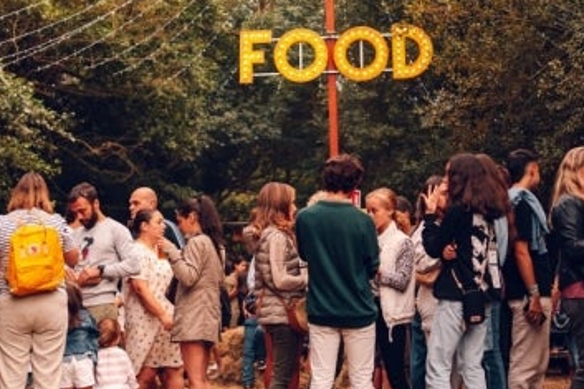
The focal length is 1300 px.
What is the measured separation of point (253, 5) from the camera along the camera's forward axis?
136 feet

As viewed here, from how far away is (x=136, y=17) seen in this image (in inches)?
1241

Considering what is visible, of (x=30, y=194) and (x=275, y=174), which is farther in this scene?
(x=275, y=174)

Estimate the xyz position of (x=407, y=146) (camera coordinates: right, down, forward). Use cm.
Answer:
(321, -133, 3614)

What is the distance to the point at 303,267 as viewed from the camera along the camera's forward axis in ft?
30.4

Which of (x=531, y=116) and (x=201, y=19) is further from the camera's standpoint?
(x=201, y=19)

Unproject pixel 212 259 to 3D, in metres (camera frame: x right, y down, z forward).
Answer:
(-0.59, 0.48, 9.64)

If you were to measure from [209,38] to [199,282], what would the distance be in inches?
1020

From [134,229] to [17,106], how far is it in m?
14.5

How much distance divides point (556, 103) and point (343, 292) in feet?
58.8

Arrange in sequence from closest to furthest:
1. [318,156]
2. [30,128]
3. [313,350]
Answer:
[313,350] → [30,128] → [318,156]

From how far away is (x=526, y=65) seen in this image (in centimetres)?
2790

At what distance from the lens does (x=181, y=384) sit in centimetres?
1005

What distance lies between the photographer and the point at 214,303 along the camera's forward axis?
9.56 metres

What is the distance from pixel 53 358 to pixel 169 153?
27174 millimetres

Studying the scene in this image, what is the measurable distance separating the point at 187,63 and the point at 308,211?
83.4ft

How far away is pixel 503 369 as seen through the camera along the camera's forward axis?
30.6ft

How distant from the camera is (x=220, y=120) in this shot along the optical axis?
1549 inches

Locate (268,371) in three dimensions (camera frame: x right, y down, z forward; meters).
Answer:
(-0.18, 1.34, 9.97)

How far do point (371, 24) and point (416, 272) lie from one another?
2772 cm

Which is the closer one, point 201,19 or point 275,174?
point 201,19

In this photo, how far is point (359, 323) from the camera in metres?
8.43

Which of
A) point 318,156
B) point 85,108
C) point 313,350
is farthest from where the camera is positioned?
point 318,156
